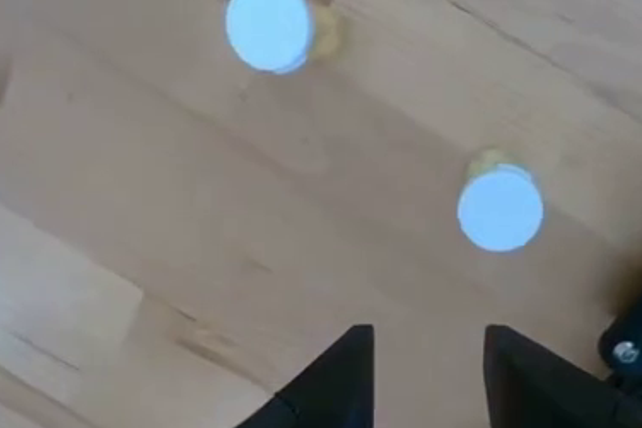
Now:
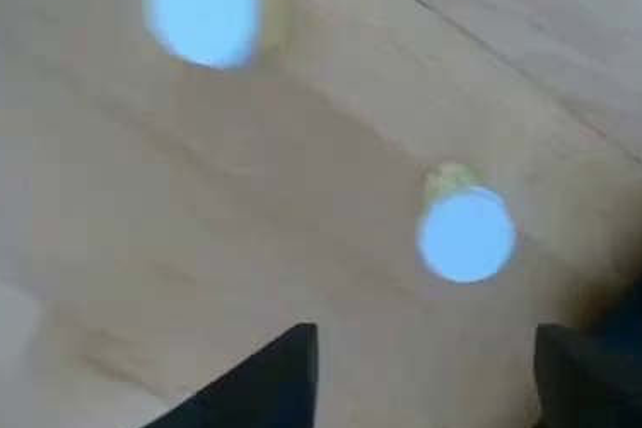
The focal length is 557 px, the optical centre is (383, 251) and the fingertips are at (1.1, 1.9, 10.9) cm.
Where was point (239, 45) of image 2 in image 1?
[299, 53]
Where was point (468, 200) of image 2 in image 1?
[499, 176]
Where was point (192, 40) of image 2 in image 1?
[259, 52]
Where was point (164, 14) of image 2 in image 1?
[238, 31]
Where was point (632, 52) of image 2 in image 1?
out of view
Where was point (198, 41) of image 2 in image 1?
[265, 54]
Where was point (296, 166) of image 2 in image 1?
[352, 159]
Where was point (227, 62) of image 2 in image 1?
[289, 66]
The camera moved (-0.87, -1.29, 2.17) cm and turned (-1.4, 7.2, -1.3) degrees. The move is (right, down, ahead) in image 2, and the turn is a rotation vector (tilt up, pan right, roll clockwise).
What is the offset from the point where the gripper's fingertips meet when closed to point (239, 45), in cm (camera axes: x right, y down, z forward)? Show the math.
Same point in image 1: (299, 53)
Lens distortion: small
With the camera's turn undone = (299, 53) rotated by (1.4, -7.2, 1.3) degrees = (229, 29)
Parallax in y = 29 - 45 = -16 px
Pixels from centre = 29 - 251 = -222 px
Depth = (focal length · move down - pixels from centre · move ahead) / parallax = (557 · (-1.29) - (-222) · 2.17) / (-16) = (-718.53 - (-481.74)) / (-16) = -236.79 / (-16) = 14.8 cm
Right of the camera = (x - centre x) · depth / focal length = (239 - 383) · 14.8 / 557 = -3.8 cm
Down from the camera = (y - centre y) · depth / focal length = (45 - 251) · 14.8 / 557 = -5.5 cm
Offset = (right, down, depth) - fingertips = (-3.8, -5.5, 14.8) - (1.1, 1.9, 10.9) = (-4.9, -7.4, 3.9) cm
If I closed now, would that point be between the fingertips? no
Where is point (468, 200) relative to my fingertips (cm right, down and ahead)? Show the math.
Same point in image 1: (499, 176)
Lens distortion: small
With the camera's turn undone = (499, 176) rotated by (1.4, -7.2, 1.3) degrees = (430, 165)
Parallax in x = 430 - 468 = -38 px
Pixels from centre = 430 - 383 = 47 px
Depth = (focal length · move right - pixels from centre · move ahead) / parallax = (557 · (-0.87) - 47 · 2.17) / (-38) = (-484.59 - 101.99) / (-38) = -586.58 / (-38) = 15.4 cm
Right of the camera = (x - centre x) · depth / focal length = (468 - 383) · 15.4 / 557 = 2.4 cm
Down from the camera = (y - centre y) · depth / focal length = (200 - 251) · 15.4 / 557 = -1.4 cm
Offset = (right, down, depth) - fingertips = (2.4, -1.4, 15.4) - (1.1, 1.9, 10.9) = (1.3, -3.3, 4.5) cm
If I closed now, would that point be between the fingertips? no
